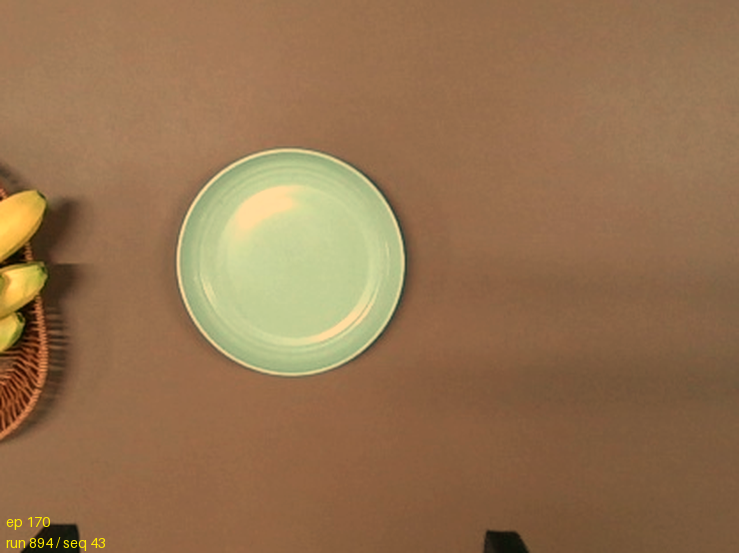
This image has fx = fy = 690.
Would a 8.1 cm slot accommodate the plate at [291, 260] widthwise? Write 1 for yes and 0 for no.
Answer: 0
